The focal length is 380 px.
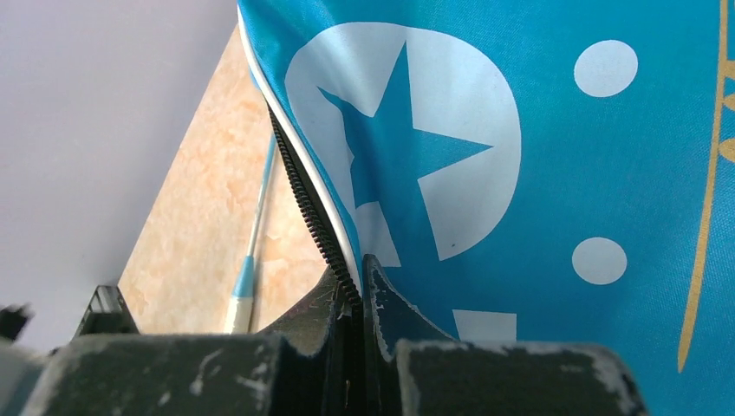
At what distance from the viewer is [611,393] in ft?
0.100

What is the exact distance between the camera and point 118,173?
2.078 feet

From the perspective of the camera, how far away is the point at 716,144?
0.169m

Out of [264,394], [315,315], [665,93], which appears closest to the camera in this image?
[264,394]

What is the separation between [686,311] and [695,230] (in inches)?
1.48

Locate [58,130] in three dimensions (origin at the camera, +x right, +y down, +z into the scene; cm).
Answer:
(-46.4, -12.0, 55.5)

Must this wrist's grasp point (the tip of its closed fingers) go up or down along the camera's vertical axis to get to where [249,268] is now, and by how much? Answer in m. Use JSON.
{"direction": "down", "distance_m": 0.045}

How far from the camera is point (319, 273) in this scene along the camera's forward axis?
1.203ft

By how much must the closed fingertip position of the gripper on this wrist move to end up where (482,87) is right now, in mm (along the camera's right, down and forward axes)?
(62, -83, 39)

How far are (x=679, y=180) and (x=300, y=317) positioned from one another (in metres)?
0.186

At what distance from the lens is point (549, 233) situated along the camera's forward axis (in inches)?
7.33

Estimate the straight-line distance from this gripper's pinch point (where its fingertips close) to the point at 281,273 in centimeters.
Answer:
27.0

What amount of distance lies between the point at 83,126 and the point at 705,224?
2.403ft

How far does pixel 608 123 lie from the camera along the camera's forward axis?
182 mm

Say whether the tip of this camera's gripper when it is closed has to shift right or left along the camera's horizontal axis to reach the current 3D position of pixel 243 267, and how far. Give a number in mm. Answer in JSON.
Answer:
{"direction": "left", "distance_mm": 136}

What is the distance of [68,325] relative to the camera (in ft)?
2.229

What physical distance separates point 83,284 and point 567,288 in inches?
31.01

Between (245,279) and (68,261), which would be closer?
(245,279)

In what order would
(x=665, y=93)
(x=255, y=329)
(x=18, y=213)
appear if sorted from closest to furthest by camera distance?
(x=665, y=93), (x=255, y=329), (x=18, y=213)

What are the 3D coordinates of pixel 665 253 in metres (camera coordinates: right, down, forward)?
(0.139, 0.020, 0.173)

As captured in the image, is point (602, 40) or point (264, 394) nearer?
point (264, 394)

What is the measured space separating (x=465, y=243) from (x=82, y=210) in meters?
0.680

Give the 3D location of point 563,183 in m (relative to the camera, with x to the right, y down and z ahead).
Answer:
(0.097, -0.014, 0.185)

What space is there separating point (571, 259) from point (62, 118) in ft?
2.252

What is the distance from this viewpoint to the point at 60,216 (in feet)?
1.975

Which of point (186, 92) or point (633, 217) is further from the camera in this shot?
point (186, 92)

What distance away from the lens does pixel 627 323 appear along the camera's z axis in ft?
0.582
